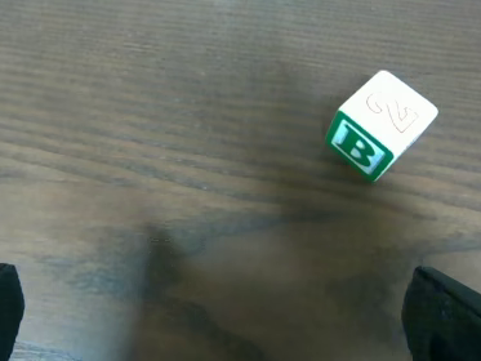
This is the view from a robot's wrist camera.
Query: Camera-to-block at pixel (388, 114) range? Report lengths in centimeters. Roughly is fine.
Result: 17 cm.
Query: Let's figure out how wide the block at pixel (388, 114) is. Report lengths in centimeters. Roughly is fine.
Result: 4 cm.
